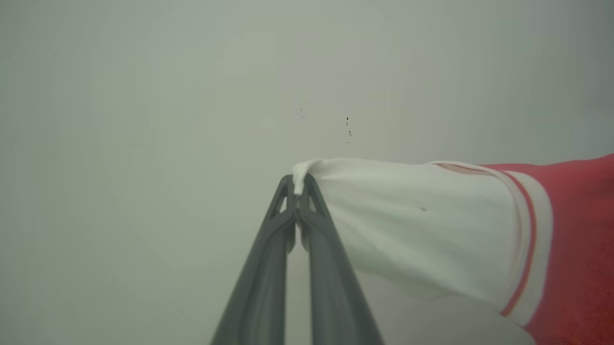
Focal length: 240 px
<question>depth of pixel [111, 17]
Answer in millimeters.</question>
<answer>Roughly 367 millimeters</answer>
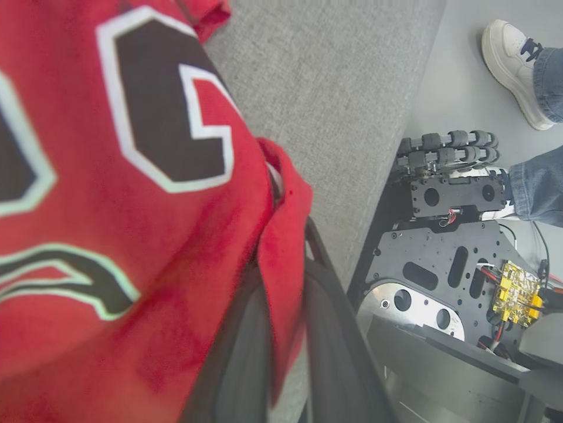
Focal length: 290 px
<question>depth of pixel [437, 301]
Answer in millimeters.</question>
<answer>Roughly 394 millimeters</answer>
